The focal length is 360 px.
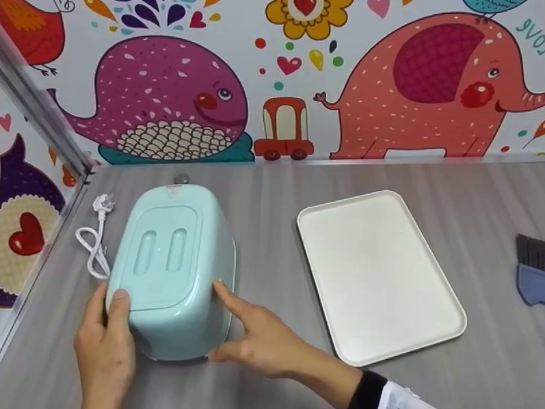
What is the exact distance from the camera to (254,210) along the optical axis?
0.736 meters

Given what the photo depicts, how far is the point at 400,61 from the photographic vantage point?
0.629 m

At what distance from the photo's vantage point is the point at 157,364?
0.571 meters

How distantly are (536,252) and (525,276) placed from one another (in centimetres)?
6.0

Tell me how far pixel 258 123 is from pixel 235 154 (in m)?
0.109

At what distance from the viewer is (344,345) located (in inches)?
21.47

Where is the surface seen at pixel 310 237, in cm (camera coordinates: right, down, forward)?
(7.3, 6.2, 66.8)

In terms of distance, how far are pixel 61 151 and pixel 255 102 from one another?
447 millimetres

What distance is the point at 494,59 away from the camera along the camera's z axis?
23.94 inches

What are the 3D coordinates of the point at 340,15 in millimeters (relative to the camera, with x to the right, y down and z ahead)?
(112, -314, 576)

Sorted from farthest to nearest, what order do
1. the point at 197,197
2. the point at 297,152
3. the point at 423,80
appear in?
1. the point at 297,152
2. the point at 423,80
3. the point at 197,197

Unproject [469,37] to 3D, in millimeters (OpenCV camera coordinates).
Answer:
(346, -292, 581)

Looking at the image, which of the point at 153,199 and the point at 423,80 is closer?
the point at 153,199

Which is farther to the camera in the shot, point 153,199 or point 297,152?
point 297,152

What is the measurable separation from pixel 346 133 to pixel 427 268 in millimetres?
336

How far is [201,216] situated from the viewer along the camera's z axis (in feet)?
1.747

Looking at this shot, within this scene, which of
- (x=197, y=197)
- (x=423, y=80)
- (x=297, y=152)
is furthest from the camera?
(x=297, y=152)

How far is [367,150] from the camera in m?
0.803

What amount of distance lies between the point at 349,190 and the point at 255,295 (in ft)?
0.963

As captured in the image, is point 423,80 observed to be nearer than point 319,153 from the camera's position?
Yes

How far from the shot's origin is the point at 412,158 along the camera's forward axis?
0.801m

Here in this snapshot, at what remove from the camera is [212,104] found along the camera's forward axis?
0.737 m

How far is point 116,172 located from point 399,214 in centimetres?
62.3
